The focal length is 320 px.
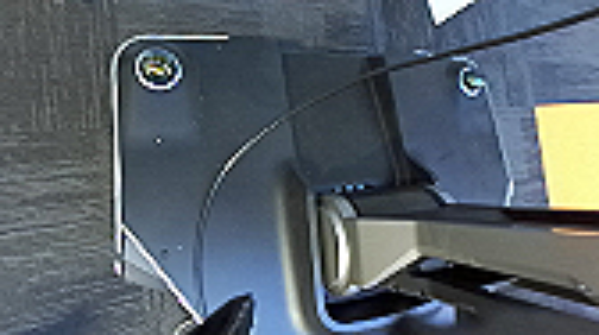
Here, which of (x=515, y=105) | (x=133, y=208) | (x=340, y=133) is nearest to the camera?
(x=133, y=208)

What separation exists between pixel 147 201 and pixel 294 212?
185 millimetres

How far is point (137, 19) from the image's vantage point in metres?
0.663

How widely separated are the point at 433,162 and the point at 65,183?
0.671m

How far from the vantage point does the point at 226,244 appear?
16.23 inches

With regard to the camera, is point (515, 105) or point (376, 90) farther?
point (515, 105)

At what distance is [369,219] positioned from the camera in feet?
1.167

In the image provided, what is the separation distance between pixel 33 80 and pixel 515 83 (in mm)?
1312

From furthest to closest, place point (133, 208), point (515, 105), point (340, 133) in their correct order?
point (515, 105) → point (340, 133) → point (133, 208)

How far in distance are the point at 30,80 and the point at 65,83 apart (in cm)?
5.6

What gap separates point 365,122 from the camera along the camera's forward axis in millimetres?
549

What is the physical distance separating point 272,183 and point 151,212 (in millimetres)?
156

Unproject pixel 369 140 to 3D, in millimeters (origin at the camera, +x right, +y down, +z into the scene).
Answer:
(125, -60, 541)

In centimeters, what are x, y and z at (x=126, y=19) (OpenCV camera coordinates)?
(-34.8, -32.4, 65.5)

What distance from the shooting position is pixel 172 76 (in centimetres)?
41.6

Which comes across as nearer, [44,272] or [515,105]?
[44,272]

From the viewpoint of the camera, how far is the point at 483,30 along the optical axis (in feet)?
3.353

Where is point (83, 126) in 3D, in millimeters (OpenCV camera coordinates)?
(-411, -97, 617)

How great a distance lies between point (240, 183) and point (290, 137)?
101 mm

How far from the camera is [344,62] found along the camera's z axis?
57.1 cm

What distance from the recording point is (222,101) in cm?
43.8

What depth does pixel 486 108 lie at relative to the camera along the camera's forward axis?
0.608m

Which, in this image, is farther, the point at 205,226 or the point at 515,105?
the point at 515,105
